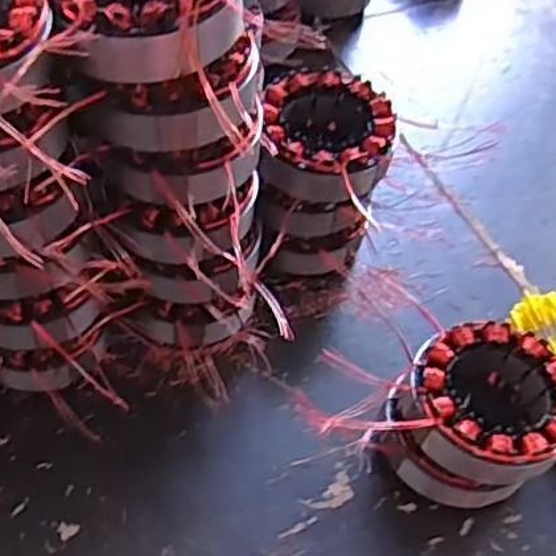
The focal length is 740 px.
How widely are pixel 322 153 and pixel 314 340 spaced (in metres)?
0.12

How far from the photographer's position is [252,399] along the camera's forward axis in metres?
0.47

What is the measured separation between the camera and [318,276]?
53.8 centimetres

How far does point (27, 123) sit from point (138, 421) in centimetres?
19.5

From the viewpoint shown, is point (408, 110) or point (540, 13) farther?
point (540, 13)

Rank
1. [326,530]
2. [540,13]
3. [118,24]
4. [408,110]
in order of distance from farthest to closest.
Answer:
1. [540,13]
2. [408,110]
3. [326,530]
4. [118,24]

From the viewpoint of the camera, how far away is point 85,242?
0.40 meters

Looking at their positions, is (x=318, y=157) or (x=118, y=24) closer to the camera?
(x=118, y=24)

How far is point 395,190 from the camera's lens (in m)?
0.60

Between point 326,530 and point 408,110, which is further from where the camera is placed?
point 408,110

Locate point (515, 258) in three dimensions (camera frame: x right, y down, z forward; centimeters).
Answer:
(16.9, -1.1, 57.4)

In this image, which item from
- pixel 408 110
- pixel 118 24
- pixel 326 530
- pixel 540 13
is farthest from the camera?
pixel 540 13

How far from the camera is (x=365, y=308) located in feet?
1.73

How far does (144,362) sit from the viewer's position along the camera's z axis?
1.569ft

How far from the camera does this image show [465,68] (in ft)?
2.39

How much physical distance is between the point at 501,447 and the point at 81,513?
23.0cm

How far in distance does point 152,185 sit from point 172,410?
14.6cm

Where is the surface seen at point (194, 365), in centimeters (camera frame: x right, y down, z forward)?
(-5.2, 5.4, 45.6)

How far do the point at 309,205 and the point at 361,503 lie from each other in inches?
7.26

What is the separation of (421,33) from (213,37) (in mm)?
474

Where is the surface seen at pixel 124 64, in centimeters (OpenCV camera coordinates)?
(-7.0, -9.5, 34.5)

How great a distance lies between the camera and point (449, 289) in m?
0.55

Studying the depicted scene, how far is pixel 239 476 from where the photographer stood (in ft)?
1.42
